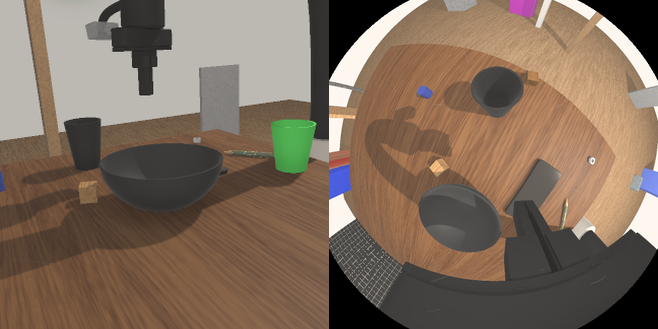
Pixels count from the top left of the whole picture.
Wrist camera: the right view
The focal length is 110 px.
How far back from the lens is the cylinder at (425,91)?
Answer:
17.7 cm
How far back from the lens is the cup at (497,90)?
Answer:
17.6 cm
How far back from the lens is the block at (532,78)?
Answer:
17.2 cm
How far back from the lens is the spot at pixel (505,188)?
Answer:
23.9 cm
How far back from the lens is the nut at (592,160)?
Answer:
22.0 cm
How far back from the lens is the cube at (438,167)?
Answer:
20.9 cm
